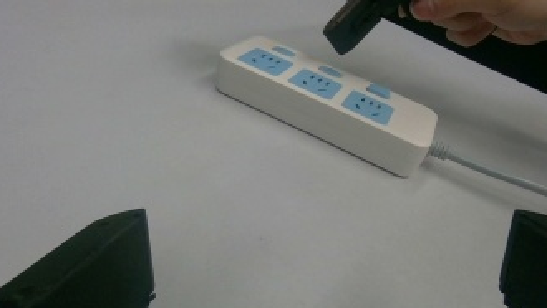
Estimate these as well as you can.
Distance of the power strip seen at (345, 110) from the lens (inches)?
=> 9.7
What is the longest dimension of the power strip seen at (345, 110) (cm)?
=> 16.5
